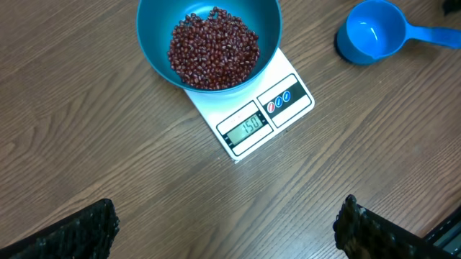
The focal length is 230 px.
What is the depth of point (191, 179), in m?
0.35
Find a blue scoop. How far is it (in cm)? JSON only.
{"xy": [377, 31], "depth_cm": 37.5}
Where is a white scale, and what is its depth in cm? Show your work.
Position in the image: (248, 114)
Endpoints: (210, 127), (295, 69)
Apparent size = sqrt((295 - 210)^2 + (127 - 69)^2) = 103 px
Actual size: about 15.4 cm
Distance = focal length * actual size / apparent size = 230 * 15.4 / 103 = 34.4 cm
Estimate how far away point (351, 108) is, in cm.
37.3
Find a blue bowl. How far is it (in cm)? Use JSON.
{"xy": [160, 13], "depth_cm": 30.3}
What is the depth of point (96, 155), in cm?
35.1
